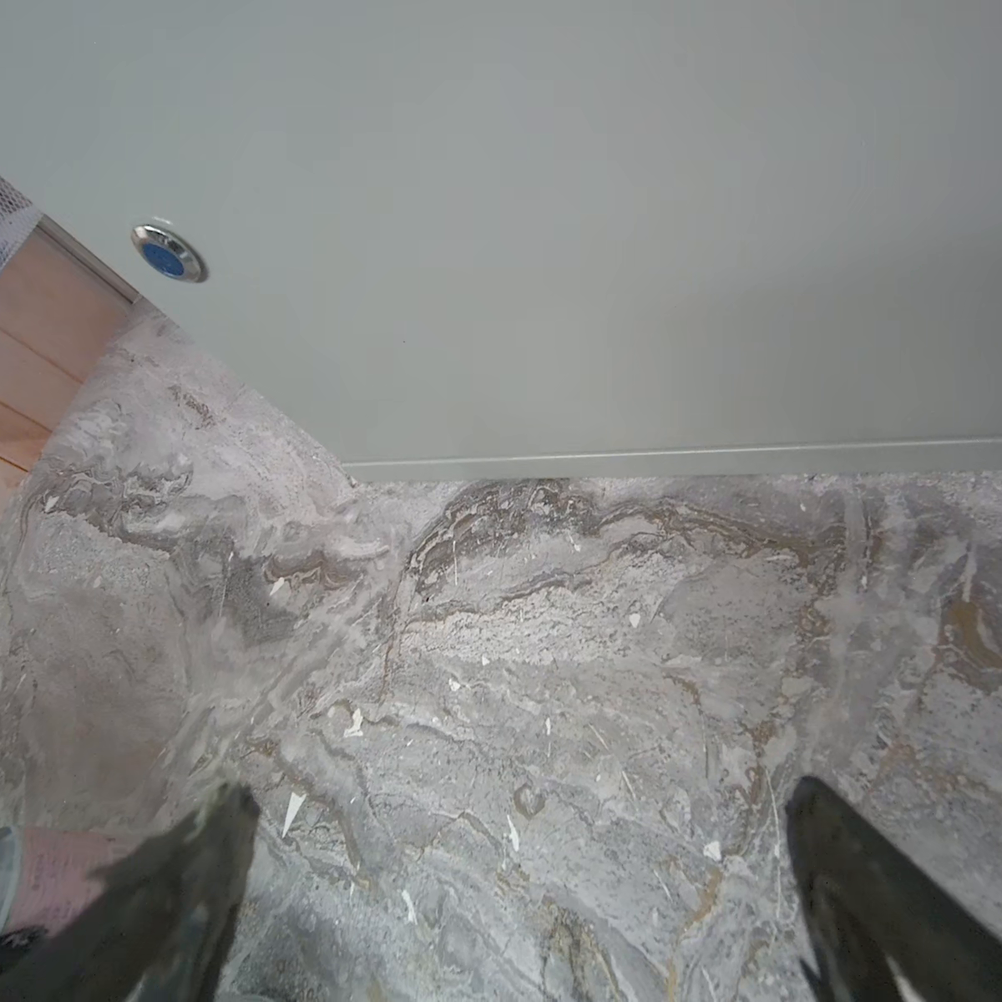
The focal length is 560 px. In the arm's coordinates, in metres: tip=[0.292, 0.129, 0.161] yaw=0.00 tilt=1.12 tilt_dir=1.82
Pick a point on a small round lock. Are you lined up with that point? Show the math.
Small round lock: pixel (166, 252)
Where the gripper would land if lowered straight down: (687, 851)
Offset right in the picture ≈ -0.134 m
Offset up in the picture ≈ 0.187 m
Picture right, in the arm's axes = (cos(yaw), sin(yaw)) = (cos(0.00), sin(0.00)) = (1.000, 0.000)
Picture up, in the arm's axes = (-sin(yaw), cos(yaw)) = (0.000, 1.000)
Move = offset right · picture right + offset up · picture up = -0.134 · (1.000, 0.000) + 0.187 · (0.000, 1.000) = (-0.134, 0.187) m
Goal = tip + move = (0.292, 0.129) + (-0.134, 0.187) = (0.158, 0.316) m
Length of the move = √((-0.134)² + 0.187²) = 0.230 m
Lined up (within 0.02 m)? 0.230 ≥ 0.02, so no
